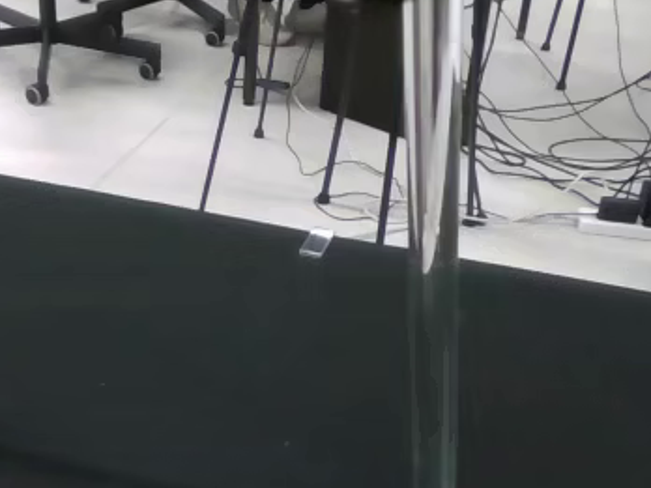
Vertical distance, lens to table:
39.1 cm
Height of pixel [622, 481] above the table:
0.0 cm
